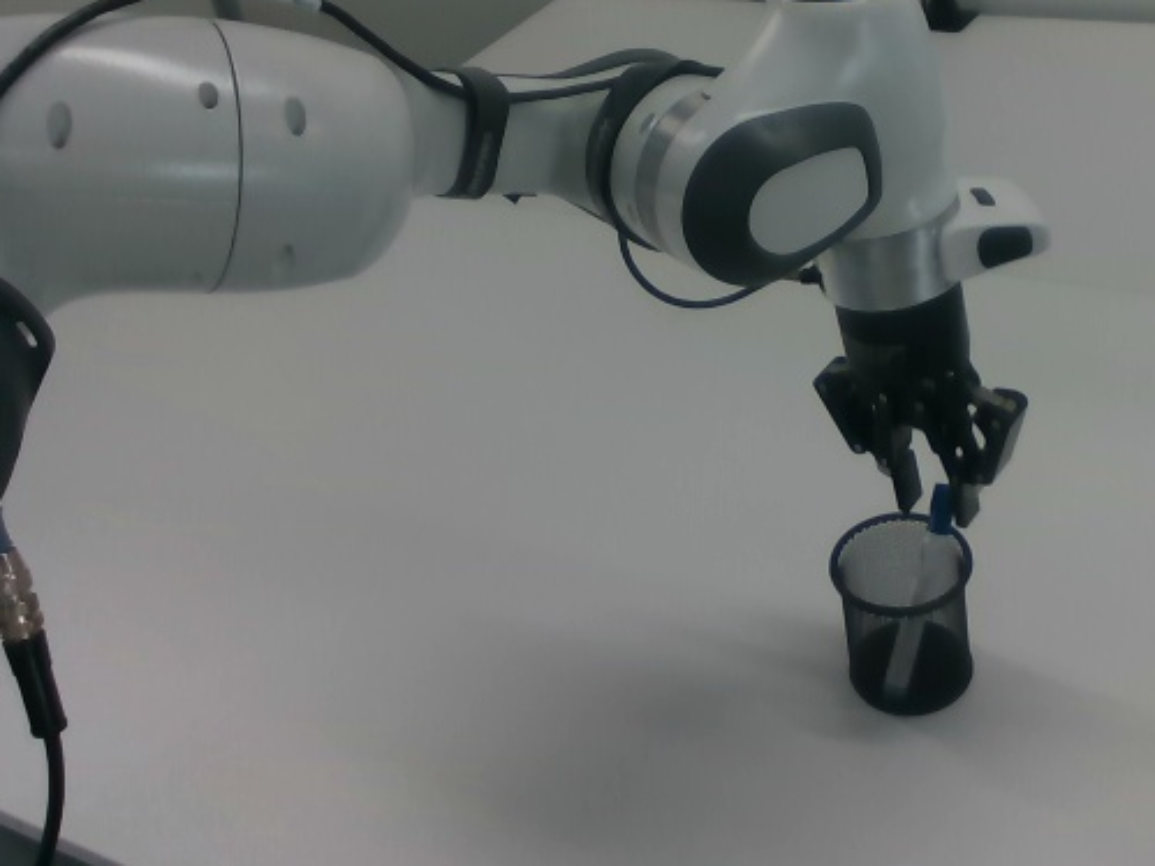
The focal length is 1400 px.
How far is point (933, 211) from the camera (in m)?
0.752
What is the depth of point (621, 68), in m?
0.752
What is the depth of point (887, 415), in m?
0.849
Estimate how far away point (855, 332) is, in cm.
79.7
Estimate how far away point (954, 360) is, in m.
0.805
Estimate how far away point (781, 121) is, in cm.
67.5
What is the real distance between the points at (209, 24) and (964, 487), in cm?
51.4
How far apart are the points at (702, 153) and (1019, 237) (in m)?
0.204
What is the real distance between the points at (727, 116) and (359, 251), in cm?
19.3
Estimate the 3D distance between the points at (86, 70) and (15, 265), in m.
0.074
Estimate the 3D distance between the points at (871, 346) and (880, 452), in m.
0.111
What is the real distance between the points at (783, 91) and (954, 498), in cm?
31.0
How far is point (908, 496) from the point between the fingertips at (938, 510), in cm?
2.1
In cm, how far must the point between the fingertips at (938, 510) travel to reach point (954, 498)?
3.5
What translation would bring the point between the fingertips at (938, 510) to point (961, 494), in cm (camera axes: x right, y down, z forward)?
1.0, -1.4, -3.2
